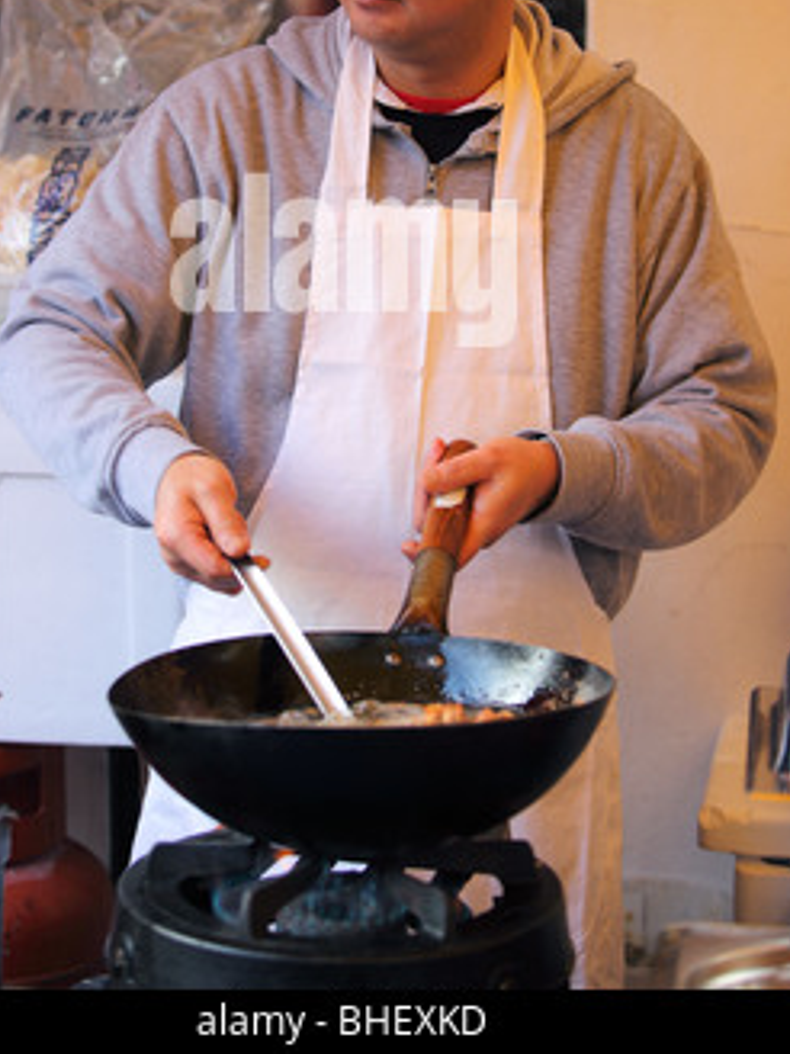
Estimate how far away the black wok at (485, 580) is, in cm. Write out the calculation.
Opposite edges: (146, 791), (619, 791)
Real size ≈ 29.4 cm
Apparent size = 619 - 146 = 473 px
Focal length ≈ 1930 px
Distance from the camera = focal length * real size / apparent size = 1930 * 29.4 / 473 = 120.0 cm
